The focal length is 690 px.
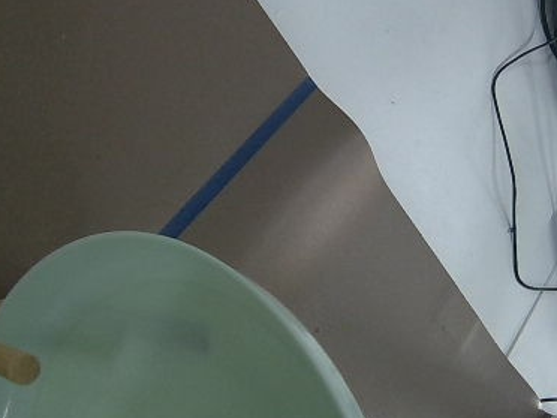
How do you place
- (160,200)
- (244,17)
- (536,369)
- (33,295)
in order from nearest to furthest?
1. (33,295)
2. (160,200)
3. (244,17)
4. (536,369)

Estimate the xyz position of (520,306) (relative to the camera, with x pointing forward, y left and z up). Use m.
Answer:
(0.764, -0.270, -0.109)

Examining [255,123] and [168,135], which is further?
[255,123]

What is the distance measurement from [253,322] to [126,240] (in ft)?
0.170

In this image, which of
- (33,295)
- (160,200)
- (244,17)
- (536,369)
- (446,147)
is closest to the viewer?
(33,295)

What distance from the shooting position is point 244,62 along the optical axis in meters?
0.440

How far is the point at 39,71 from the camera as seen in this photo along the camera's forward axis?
0.368m

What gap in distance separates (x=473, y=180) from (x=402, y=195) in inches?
4.26

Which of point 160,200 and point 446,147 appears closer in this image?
point 160,200

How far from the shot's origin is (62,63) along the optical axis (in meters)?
0.375

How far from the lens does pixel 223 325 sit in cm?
21.5

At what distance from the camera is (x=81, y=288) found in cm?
24.5

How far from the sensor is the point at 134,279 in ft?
0.772

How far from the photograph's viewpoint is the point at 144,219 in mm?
398

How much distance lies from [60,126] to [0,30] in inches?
2.15

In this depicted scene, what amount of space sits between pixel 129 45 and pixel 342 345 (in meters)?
0.239

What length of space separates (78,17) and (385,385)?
0.317 m

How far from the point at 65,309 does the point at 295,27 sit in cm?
40.8

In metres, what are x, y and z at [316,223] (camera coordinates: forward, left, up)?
(0.467, -0.026, -0.010)

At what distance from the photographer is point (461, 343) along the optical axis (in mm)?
545

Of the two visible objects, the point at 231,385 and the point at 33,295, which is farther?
the point at 33,295

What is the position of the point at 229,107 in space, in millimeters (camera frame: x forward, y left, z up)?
(432, 30, 63)

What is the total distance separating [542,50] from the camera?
807mm
